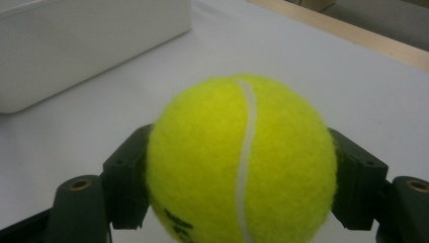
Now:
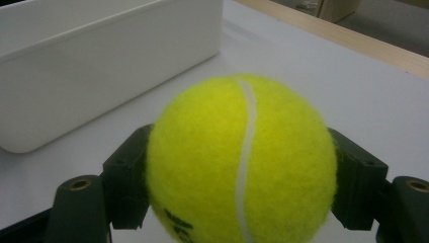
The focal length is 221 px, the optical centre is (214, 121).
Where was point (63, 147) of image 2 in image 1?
[48, 109]
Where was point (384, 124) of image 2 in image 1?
[329, 84]
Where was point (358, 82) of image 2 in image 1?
[312, 52]
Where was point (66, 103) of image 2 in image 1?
[49, 68]
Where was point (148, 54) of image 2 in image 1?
[123, 26]
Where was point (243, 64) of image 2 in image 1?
[212, 39]
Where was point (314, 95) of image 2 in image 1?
[272, 63]
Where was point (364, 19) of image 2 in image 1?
[344, 10]
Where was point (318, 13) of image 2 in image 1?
[299, 1]
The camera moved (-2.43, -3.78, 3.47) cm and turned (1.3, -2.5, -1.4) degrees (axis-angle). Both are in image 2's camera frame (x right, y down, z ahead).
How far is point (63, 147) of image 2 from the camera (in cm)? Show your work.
Match in image 1: (48, 109)
Lens distortion: small
With the camera's turn undone = (48, 109) rotated by (-1.3, 2.5, 1.4) degrees = (63, 111)
Parallax in y = 111 − 147 = -36 px
Pixels from centre = 111 − 121 = -10 px
Depth = (focal length × move down − pixels from centre × move ahead) ÷ parallax = (221 × (-3.78) − (-10) × 3.47) ÷ (-36) = (-835.38 − (-34.7)) ÷ (-36) = -800.68 ÷ (-36) = 22.2 cm
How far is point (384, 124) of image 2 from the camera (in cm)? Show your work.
Match in image 1: (329, 84)
Lens distortion: small
With the camera's turn undone = (329, 84) rotated by (-1.3, 2.5, 1.4) degrees = (342, 91)
Parallax in x = 342 − 384 = -42 px
Pixels from centre = 342 − 214 = 128 px
Depth = (focal length × move right − pixels from centre × move ahead) ÷ parallax = (221 × (-2.43) − 128 × 3.47) ÷ (-42) = (-537.03 − 444.16) ÷ (-42) = -981.19 ÷ (-42) = 23.4 cm
